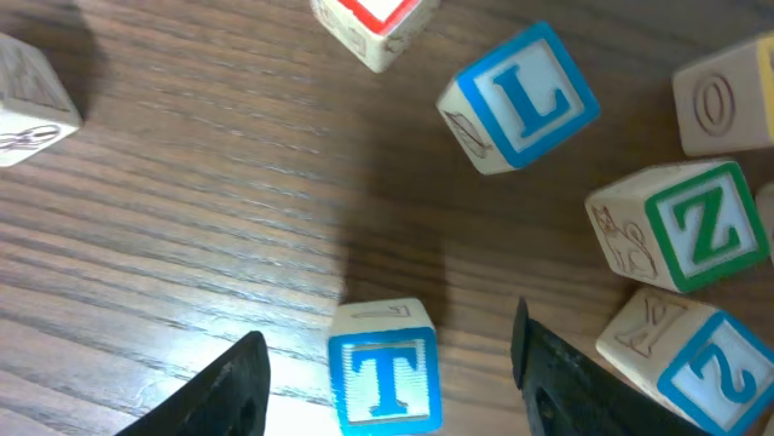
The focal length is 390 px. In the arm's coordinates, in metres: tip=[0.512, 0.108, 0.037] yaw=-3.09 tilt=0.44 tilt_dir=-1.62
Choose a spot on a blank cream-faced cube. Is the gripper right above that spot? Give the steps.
Blank cream-faced cube: pixel (39, 114)
Spot straight below the gripper: (381, 346)
Error right in the picture ≈ -0.099 m
Error up in the picture ≈ 0.064 m
Picture right, in the arm's axes = (cos(yaw), sin(yaw)) = (cos(-3.09), sin(-3.09)) = (-0.999, -0.052)
Picture up, in the arm's axes = (-sin(yaw), cos(yaw)) = (0.052, -0.999)
Move = error right × picture right + error up × picture up = -0.099 × (-0.999, -0.052) + 0.064 × (0.052, -0.999) = (0.102, -0.059) m
New position = tip + move = (0.512, 0.108) + (0.102, -0.059) = (0.614, 0.049) m
Distance to move = √(0.102² + (-0.059)²) = 0.118 m
Lined up (within 0.02 m)? 0.118 ≥ 0.02, so no
